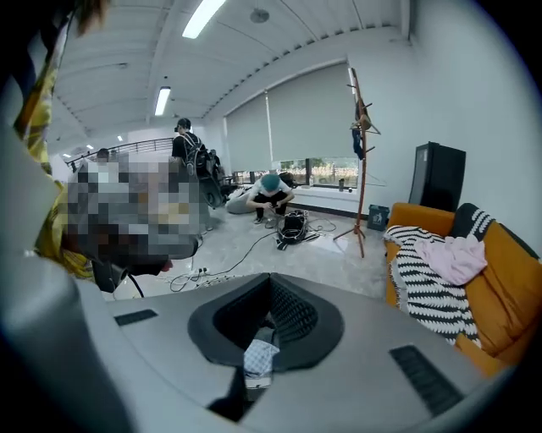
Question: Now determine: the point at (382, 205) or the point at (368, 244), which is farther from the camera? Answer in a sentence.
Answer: Between the point at (382, 205) and the point at (368, 244), the greater distance from the camera belongs to the point at (382, 205).

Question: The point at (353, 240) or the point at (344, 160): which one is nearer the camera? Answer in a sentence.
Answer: Comparing how far the point at (353, 240) and the point at (344, 160) are from the camera, the nearer is the point at (353, 240).

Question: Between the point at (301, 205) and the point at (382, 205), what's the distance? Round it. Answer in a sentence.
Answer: distance from the point at (301, 205) to the point at (382, 205) is roughly 4 ft

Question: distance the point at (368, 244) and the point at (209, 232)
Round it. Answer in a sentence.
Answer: Measured in 3D, the distance from the point at (368, 244) to the point at (209, 232) is 7 ft.

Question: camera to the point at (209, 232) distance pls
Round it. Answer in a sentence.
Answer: Along the camera's viewing axis, the point at (209, 232) is 6 ft out.

